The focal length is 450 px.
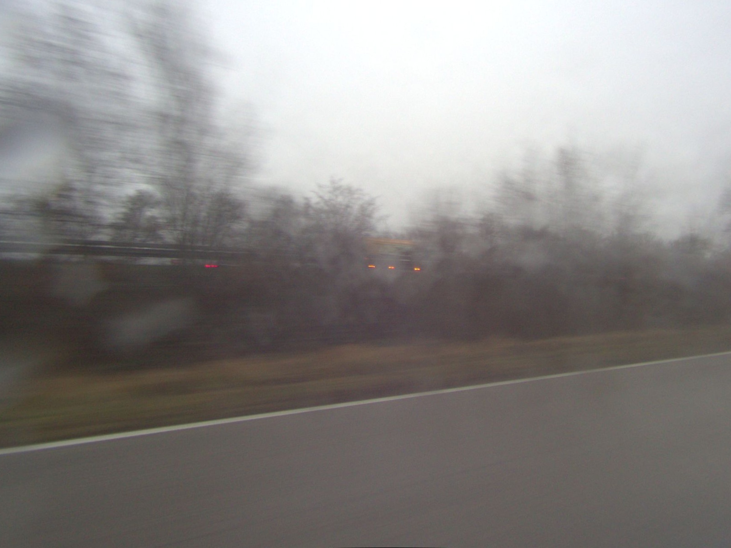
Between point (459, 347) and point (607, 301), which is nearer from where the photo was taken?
point (459, 347)

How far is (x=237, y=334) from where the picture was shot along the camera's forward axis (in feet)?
31.8

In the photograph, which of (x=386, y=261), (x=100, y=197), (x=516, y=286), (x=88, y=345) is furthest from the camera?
(x=516, y=286)

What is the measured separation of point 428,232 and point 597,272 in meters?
7.50

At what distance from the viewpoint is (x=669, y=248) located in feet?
67.4

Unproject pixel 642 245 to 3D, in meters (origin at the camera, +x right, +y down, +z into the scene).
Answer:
(11.42, -1.12, 17.85)

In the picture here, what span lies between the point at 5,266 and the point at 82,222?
1624 mm

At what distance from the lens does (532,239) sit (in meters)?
15.0

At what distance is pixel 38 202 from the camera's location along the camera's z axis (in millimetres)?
9958

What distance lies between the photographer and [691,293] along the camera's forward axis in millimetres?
19140

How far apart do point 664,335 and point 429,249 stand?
23.9ft

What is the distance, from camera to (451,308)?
12.6 metres

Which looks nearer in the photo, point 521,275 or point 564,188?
point 521,275

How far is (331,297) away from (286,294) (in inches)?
43.8

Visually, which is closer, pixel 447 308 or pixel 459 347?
pixel 459 347

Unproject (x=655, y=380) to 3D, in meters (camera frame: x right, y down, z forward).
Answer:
(4.40, 1.55, 6.54)

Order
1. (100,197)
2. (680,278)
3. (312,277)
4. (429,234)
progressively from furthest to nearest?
1. (680,278)
2. (429,234)
3. (312,277)
4. (100,197)

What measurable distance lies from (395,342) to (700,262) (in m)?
18.9

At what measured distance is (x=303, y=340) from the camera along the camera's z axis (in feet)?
32.1

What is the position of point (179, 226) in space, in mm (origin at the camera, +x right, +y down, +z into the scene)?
(-4516, -1113, 11314)

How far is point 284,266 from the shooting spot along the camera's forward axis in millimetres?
11064

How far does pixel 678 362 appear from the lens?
8019mm

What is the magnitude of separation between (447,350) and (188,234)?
262 inches
